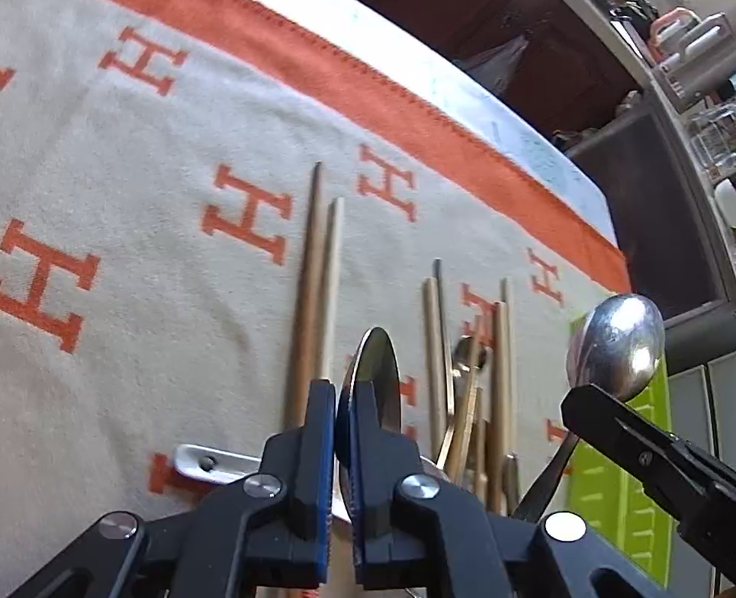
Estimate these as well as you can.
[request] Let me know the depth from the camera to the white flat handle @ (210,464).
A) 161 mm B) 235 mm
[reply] A
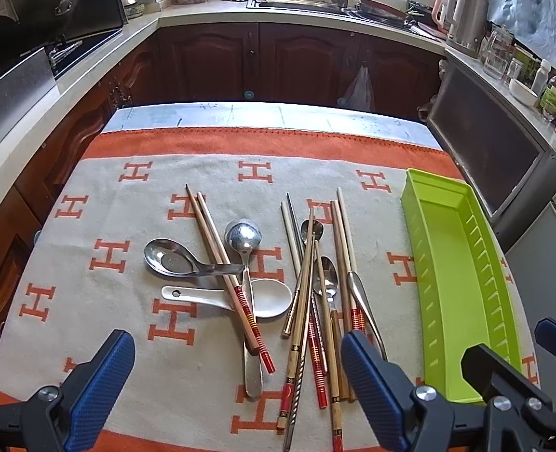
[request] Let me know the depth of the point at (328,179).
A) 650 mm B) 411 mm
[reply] B
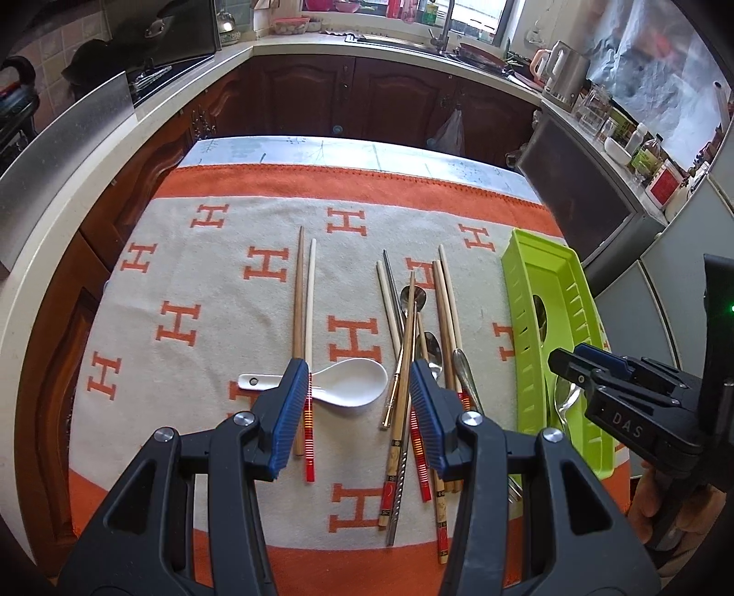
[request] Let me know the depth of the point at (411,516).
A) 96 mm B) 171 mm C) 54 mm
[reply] B
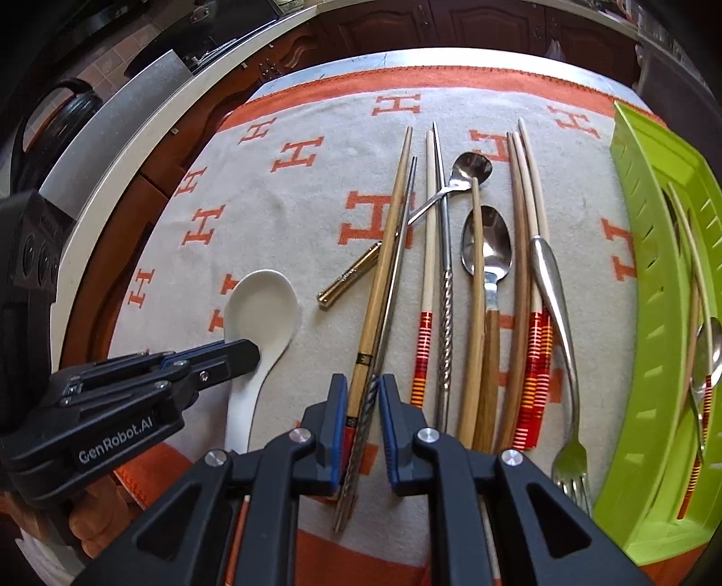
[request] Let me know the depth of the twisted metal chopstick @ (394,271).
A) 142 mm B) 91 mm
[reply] A
